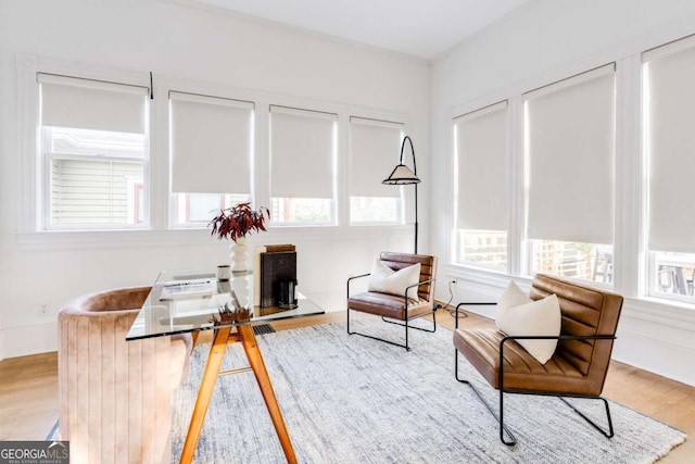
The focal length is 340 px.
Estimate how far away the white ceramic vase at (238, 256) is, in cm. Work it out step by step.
Endpoints: (239, 237), (239, 271)
True span ≈ 23.9 cm
Apparent span = 271 − 237 = 34 px
Distance from the camera = focal length × true span / apparent span = 340 × 23.9 / 34 = 239.0 cm
